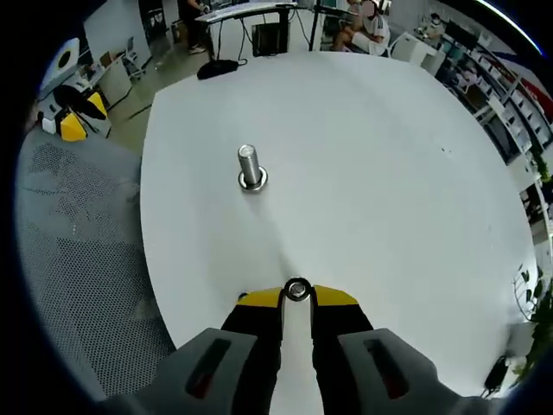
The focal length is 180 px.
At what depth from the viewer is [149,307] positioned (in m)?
0.17

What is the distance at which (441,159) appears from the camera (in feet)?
0.93

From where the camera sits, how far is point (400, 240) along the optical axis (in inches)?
8.44

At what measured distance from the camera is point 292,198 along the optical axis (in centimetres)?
23.2

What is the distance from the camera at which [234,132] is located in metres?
0.28

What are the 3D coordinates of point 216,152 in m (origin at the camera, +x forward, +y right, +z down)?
(0.258, -0.111, -0.084)

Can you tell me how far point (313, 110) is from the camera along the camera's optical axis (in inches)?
11.99

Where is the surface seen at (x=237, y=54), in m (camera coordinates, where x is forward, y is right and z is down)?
(0.469, -0.186, -0.557)

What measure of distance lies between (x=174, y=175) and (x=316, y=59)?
51.5 cm

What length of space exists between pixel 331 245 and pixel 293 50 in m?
0.62

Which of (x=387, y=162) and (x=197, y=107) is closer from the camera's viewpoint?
(x=387, y=162)

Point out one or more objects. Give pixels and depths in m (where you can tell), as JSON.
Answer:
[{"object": "small dark washer", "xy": [297, 290], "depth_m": 0.123}, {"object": "thick stud", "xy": [250, 167], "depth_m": 0.190}, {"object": "chair", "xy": [79, 259]}]

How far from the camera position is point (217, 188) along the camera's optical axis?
0.769ft

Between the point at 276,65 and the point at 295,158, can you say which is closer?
the point at 295,158

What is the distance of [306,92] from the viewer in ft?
1.08

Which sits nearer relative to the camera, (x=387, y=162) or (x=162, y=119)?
(x=387, y=162)

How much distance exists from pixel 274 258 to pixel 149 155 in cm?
29.2

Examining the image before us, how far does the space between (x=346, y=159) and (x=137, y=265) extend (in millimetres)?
360
